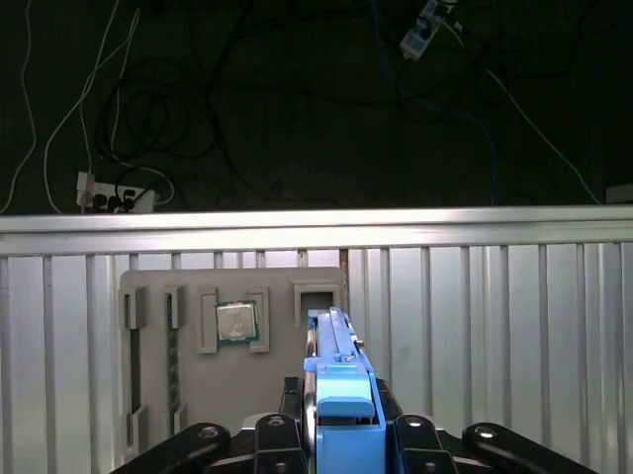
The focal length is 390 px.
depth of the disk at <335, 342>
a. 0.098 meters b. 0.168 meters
b.
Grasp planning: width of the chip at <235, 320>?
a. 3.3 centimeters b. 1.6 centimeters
a.
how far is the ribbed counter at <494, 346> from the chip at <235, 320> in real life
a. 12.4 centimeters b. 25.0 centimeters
b.
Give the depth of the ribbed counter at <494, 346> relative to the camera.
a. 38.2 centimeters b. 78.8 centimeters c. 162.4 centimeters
a.
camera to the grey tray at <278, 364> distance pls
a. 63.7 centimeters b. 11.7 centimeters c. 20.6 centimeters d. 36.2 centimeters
d.
